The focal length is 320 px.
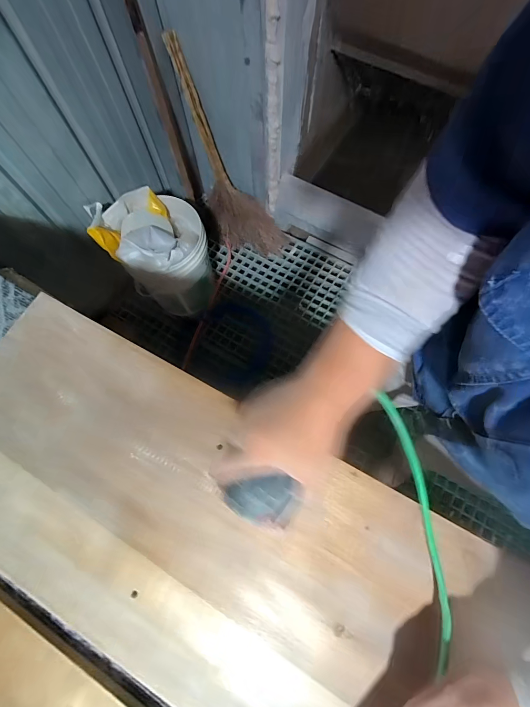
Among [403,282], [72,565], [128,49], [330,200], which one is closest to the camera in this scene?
[403,282]

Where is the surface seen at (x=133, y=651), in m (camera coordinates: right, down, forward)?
(-0.150, 0.339, 0.367)

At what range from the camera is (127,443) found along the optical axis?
17.20 inches

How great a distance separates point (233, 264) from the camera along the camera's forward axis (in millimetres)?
1489

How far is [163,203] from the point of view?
3.749 ft

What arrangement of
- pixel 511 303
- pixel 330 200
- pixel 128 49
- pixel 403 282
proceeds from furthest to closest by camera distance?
pixel 330 200, pixel 128 49, pixel 403 282, pixel 511 303

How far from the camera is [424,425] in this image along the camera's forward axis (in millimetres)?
486

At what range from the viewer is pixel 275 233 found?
4.829ft

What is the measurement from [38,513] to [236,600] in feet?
0.888

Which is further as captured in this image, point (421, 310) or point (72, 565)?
point (72, 565)

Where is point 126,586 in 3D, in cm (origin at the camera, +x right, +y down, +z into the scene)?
(-16.5, 27.8, 38.6)

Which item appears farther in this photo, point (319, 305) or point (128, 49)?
point (319, 305)

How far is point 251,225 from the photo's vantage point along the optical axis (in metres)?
1.438

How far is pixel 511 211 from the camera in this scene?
0.672 feet

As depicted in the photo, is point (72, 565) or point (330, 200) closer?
point (72, 565)

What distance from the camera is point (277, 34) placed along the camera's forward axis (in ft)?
2.720

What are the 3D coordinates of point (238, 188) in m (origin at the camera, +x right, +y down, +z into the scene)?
(-0.113, -0.703, 1.372)

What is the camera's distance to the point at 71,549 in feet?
1.297

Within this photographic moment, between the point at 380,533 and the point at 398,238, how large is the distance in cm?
34.6

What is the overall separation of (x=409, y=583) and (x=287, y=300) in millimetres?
1155

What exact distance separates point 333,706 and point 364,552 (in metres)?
0.152

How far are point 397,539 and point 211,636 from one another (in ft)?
0.801

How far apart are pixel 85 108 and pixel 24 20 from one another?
0.223 meters
